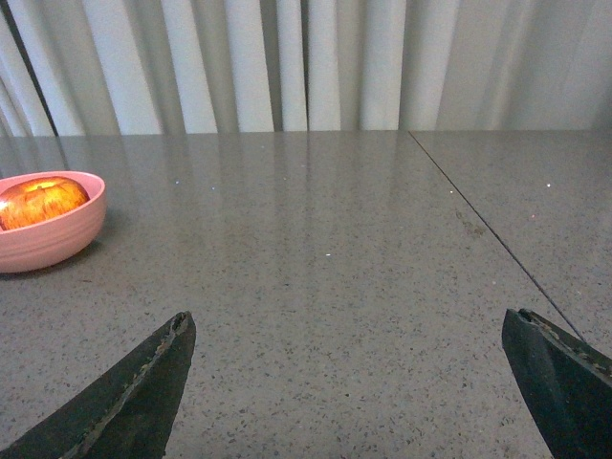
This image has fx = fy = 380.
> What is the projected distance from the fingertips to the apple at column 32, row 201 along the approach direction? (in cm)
About 22.4 centimeters.
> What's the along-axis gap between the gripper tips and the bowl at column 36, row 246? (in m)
About 0.182 meters.
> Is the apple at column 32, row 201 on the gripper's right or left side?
Left.
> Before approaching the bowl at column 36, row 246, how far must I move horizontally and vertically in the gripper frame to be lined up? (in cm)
22.6 centimeters to the left, 9.1 centimeters down.
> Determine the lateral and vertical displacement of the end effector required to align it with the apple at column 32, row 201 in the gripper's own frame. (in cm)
24.8 centimeters to the left, 7.1 centimeters down.
